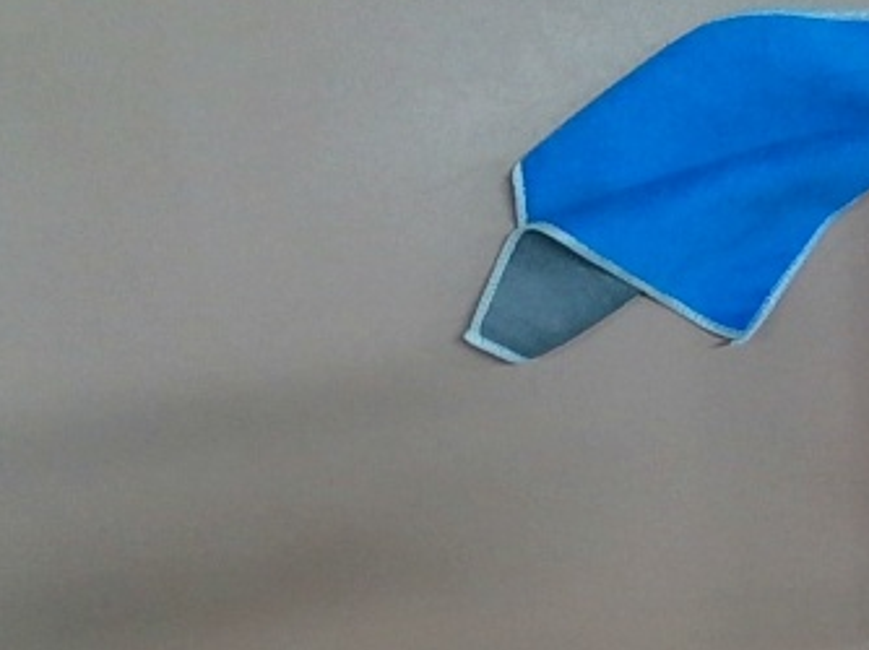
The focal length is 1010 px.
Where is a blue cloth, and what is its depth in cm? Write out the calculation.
Pixel: (693, 183)
Edges: (610, 88), (796, 274)
Size in pixels = √((796 − 610)² + (274 − 88)²) = 263 px
Real size ≈ 14.9 cm
Depth = focal length × real size / size in pixels = 1010 × 14.9 / 263 = 57.2 cm
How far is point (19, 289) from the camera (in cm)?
58.5
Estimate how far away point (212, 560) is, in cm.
62.4
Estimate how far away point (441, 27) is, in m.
0.545
